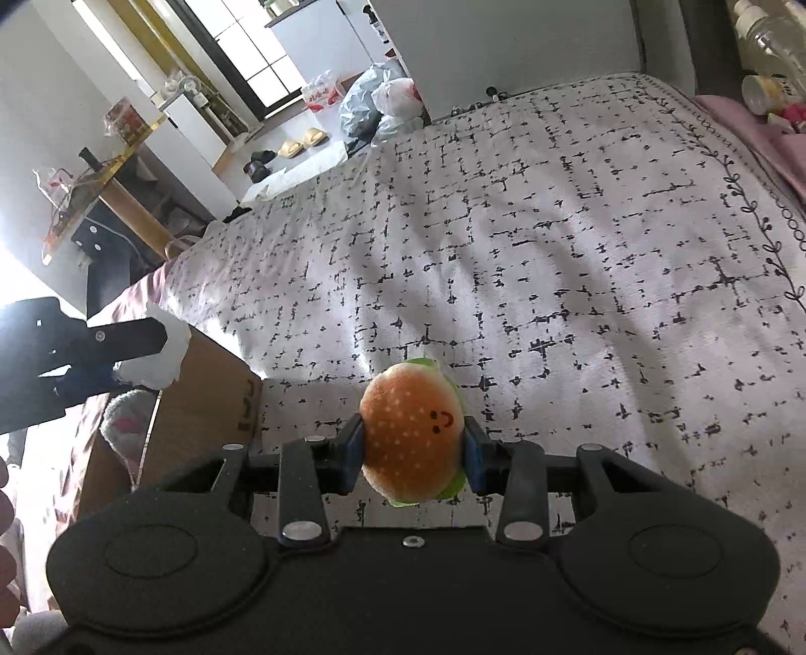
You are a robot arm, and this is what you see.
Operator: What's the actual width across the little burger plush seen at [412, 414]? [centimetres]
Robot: Approximately 3.2 centimetres.
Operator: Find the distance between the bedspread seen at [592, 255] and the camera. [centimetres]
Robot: Approximately 24.9 centimetres.
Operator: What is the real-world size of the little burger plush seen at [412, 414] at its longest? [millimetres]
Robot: Approximately 50 millimetres.
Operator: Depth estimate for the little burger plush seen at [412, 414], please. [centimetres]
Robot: Approximately 11.8 centimetres.
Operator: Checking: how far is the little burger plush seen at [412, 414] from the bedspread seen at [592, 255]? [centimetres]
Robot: Approximately 20.2 centimetres.
